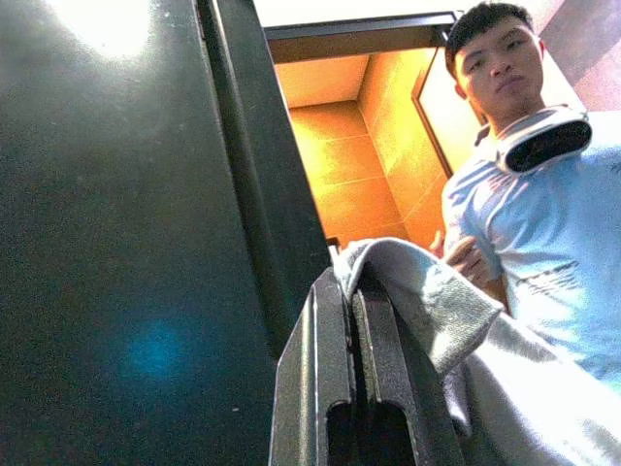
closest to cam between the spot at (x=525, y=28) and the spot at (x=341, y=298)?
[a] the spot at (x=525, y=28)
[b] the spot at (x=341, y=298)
[b] the spot at (x=341, y=298)

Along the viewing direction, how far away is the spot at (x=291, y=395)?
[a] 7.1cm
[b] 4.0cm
[a] 7.1cm

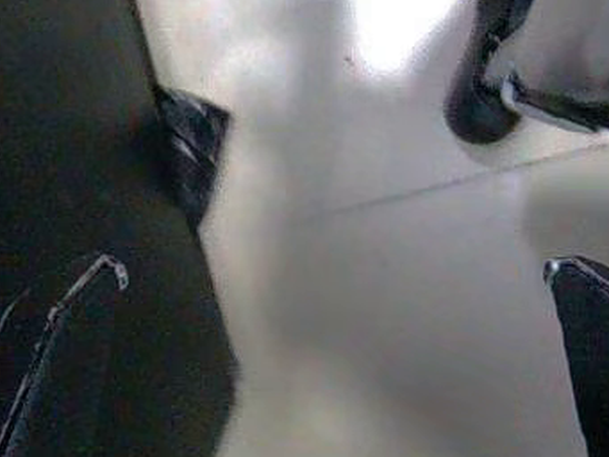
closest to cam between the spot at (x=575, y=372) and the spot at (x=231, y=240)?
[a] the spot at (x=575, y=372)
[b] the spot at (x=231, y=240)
[a] the spot at (x=575, y=372)

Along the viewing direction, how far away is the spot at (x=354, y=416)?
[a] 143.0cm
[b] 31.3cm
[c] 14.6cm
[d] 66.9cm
[d] 66.9cm

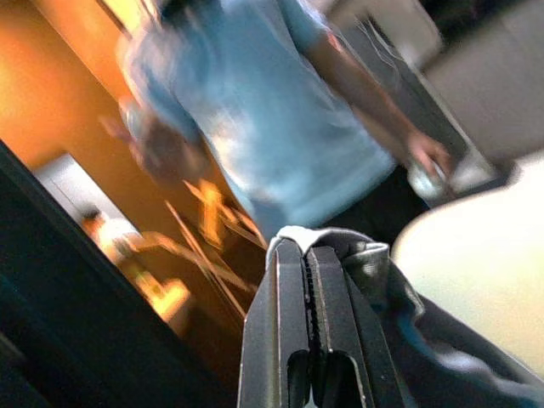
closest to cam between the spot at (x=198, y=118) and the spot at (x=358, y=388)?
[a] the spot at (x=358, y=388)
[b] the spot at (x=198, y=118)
[a] the spot at (x=358, y=388)

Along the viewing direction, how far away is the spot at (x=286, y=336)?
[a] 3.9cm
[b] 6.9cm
[b] 6.9cm

